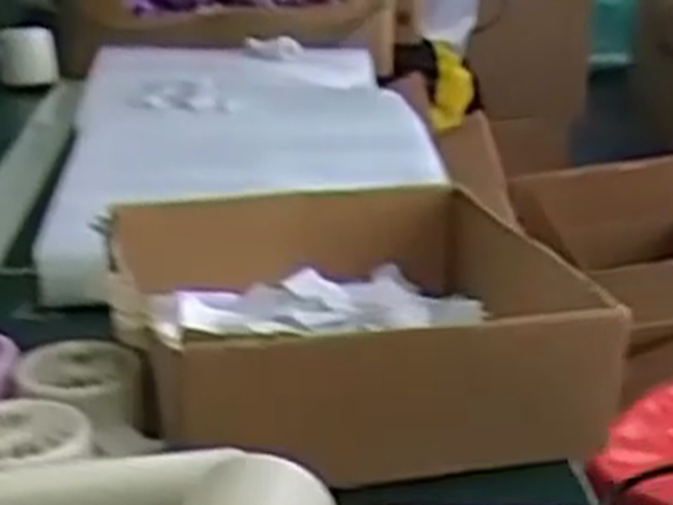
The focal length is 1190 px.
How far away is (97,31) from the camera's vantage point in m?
1.189

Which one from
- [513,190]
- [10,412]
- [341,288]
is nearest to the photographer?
[10,412]

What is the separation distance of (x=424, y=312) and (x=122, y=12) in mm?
701

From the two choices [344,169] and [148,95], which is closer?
[344,169]

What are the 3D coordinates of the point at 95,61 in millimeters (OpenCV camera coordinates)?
(-243, -191, 1217)

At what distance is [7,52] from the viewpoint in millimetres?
1193

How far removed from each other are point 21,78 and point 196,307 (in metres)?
0.692

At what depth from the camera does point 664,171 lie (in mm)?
1621

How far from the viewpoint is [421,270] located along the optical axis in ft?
2.255

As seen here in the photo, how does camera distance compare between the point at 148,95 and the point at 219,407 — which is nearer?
the point at 219,407

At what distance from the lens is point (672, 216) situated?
1678 millimetres

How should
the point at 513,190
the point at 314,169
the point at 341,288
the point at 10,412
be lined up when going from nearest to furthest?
1. the point at 10,412
2. the point at 341,288
3. the point at 314,169
4. the point at 513,190

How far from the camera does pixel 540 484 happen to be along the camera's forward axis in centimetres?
51.8

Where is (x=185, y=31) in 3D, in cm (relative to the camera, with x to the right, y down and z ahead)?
(-15.3, -22.3, 122.1)

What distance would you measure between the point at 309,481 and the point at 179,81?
2.166 feet

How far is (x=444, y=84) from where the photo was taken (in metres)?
1.900

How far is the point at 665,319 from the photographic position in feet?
5.112

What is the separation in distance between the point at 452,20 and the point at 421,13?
16.3 centimetres

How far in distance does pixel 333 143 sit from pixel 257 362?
0.458 metres

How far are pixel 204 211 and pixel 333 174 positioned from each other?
0.831 ft

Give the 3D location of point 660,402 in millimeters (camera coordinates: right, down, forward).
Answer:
(327, 151, 1182)

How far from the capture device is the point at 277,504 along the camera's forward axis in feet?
1.380

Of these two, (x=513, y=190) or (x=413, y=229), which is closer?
(x=413, y=229)
